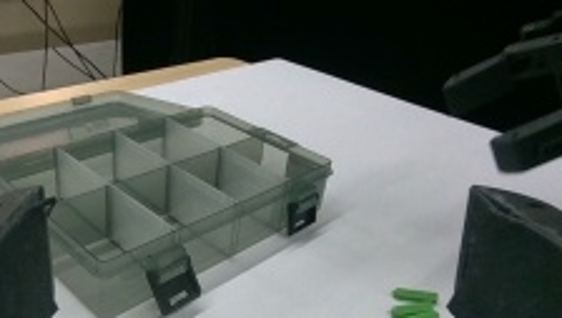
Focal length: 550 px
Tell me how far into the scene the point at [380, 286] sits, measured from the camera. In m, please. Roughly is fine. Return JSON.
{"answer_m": 0.34}
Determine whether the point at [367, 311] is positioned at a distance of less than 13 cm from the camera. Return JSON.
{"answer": false}
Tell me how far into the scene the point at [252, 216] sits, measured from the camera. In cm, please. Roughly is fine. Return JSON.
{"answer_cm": 34}
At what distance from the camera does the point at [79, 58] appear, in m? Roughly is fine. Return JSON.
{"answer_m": 1.32}
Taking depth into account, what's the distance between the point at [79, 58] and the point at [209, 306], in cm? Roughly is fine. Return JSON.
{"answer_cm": 117}
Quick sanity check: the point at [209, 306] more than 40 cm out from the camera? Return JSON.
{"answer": false}
